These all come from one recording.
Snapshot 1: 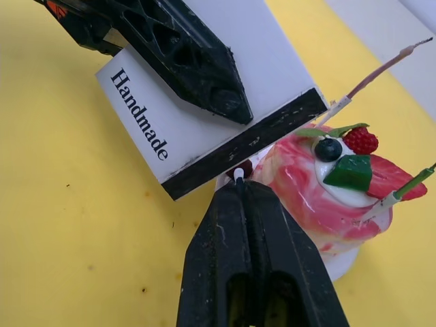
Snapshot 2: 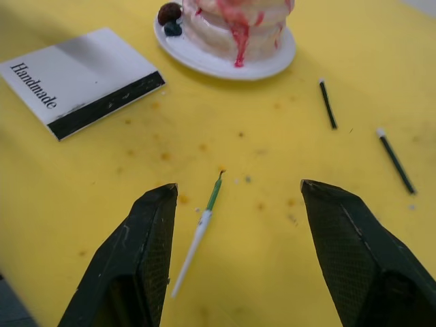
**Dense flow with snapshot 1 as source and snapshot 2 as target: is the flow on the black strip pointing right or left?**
left

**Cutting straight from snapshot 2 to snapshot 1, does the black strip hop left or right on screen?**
right

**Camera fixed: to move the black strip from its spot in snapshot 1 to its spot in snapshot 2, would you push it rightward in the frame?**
no

